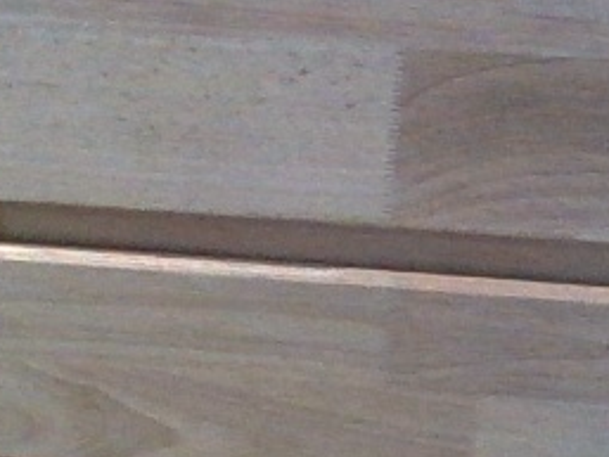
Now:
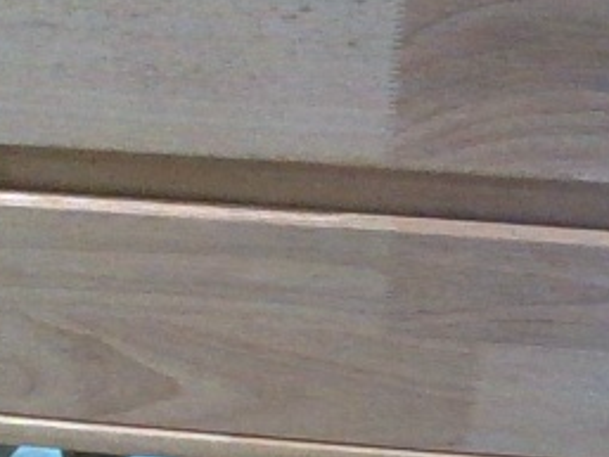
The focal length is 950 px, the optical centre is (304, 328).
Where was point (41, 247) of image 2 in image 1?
[38, 300]
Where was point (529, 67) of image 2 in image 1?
[528, 130]
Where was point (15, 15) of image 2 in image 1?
[12, 75]
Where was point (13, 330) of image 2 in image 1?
[10, 379]
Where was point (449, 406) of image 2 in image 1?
[446, 456]
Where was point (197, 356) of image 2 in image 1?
[195, 406]
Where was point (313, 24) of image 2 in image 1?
[311, 88]
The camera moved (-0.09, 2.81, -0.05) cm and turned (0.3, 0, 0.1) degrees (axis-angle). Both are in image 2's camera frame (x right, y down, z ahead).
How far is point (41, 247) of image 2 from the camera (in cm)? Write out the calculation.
In image 1: (38, 300)
Lens distortion: small
With the camera's turn undone = (38, 300) rotated by (-0.3, 0, -0.1) degrees = (38, 305)
Shift in y = 305 - 247 = 58 px
Pixels from centre = 305 - 328 = -23 px
Depth = (focal length · move down - pixels from centre · move ahead) / shift = (950 · 2.81 - (-23) · (-0.05)) / 58 = (2669.5 - 1.15) / 58 = 2668.35 / 58 = 46.0 cm
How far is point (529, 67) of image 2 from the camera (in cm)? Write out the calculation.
In image 1: (528, 130)
Lens distortion: small
With the camera's turn undone = (528, 130) rotated by (-0.3, 0, -0.1) degrees = (527, 135)
Shift in y = 135 - 67 = 68 px
Pixels from centre = 135 - 328 = -193 px
Depth = (focal length · move down - pixels from centre · move ahead) / shift = (950 · 2.81 - (-193) · (-0.05)) / 68 = (2669.5 - 9.65) / 68 = 2659.85 / 68 = 39.1 cm
